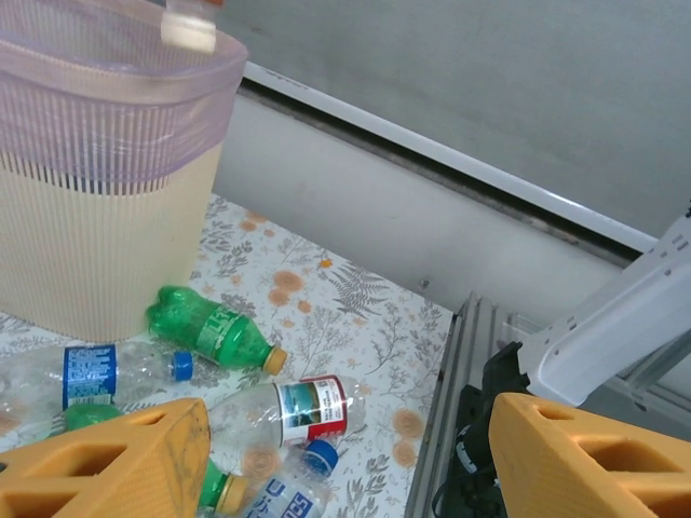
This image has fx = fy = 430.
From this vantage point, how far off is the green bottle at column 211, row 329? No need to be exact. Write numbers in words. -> forty-six centimetres
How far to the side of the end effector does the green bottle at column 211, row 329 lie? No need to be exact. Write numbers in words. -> left by fourteen centimetres
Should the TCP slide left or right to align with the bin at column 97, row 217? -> left
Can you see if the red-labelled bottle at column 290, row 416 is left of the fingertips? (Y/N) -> Y
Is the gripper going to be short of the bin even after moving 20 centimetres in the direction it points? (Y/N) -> Y
